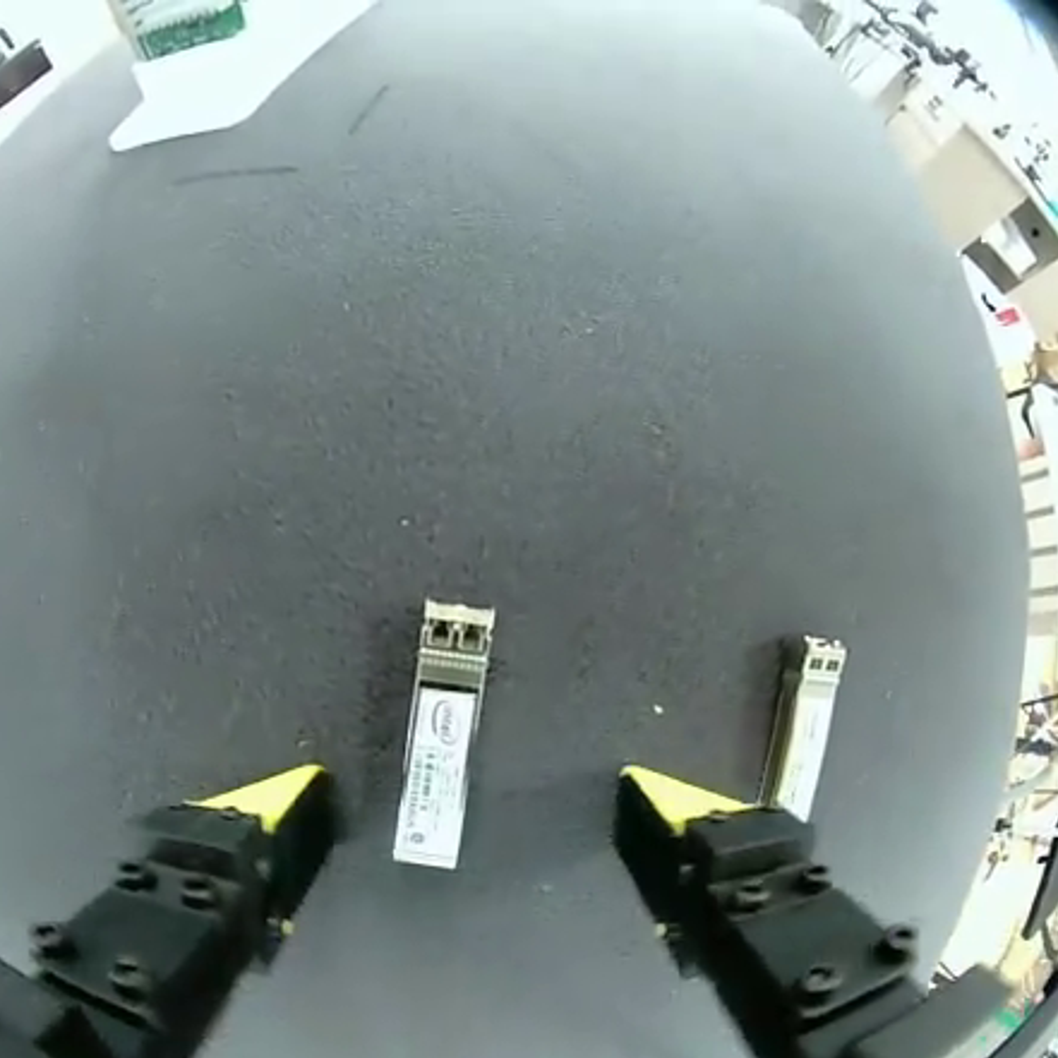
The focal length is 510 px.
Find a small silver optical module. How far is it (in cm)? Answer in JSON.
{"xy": [445, 764], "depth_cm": 9.7}
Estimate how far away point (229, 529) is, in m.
0.107
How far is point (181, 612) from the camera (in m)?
0.104
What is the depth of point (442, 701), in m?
0.098
